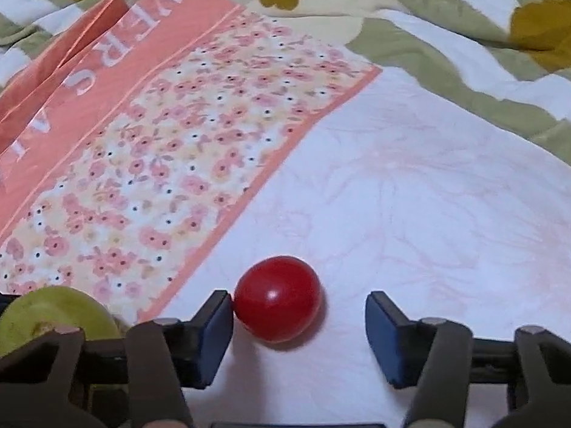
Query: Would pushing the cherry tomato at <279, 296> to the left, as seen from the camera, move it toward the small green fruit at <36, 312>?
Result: Yes
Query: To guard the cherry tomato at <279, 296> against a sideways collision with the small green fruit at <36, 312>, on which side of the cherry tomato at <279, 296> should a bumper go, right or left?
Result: Left
